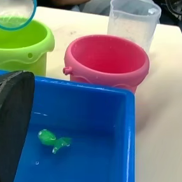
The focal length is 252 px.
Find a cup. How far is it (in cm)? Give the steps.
Position in the image: (133, 18)
Endpoints: (109, 12), (155, 27)
Span in the image = √((155 - 109)² + (27 - 12)²) = 48 px
Real span ≈ 8.3 cm
Distance from the camera = focal length × real span / span in the image = 252 × 8.3 / 48 = 43.6 cm
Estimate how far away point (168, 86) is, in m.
0.453
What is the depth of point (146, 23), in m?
0.410
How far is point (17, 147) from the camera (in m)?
0.078
